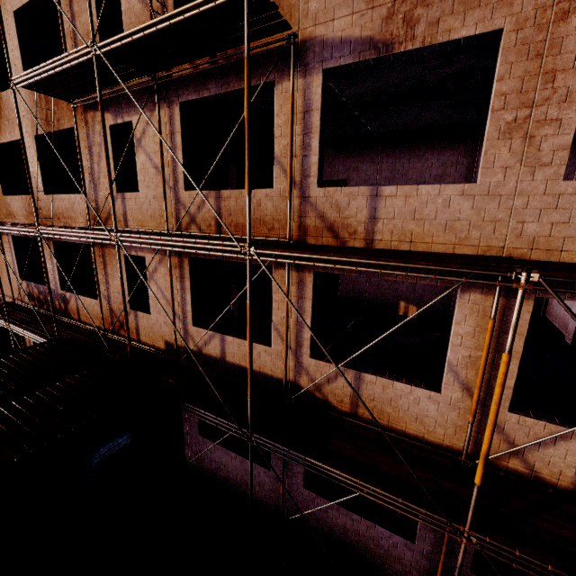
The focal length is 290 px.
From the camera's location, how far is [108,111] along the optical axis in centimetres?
886

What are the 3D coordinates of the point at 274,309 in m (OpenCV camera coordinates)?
(-0.36, 0.54, 7.36)

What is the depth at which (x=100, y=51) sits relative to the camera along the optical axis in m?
5.97

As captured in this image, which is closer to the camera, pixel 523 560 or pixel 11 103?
pixel 523 560

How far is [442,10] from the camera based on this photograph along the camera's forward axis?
461 cm

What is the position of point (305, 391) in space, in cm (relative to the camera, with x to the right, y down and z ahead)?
(45, 267, 740)

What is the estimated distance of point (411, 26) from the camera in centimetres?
484

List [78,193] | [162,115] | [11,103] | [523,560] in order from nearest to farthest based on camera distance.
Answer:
[523,560]
[162,115]
[11,103]
[78,193]

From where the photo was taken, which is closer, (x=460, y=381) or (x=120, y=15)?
(x=460, y=381)

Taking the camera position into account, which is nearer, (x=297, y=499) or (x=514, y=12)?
(x=514, y=12)

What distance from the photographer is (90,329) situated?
11.4m

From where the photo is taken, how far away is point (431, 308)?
13.0m

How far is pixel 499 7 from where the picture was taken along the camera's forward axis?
14.1 ft

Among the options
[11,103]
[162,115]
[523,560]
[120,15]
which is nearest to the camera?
[523,560]

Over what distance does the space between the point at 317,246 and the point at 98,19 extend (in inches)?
377

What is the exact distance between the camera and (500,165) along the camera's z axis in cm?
464

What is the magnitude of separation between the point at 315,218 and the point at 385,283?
8.53 meters

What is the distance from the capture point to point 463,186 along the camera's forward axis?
4938 millimetres

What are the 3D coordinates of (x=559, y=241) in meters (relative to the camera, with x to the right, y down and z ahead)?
(4.23, -0.72, 4.48)

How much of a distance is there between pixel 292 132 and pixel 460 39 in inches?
121

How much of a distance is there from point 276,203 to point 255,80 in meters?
2.68

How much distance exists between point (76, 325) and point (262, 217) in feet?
32.8

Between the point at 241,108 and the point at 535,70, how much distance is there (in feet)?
24.7
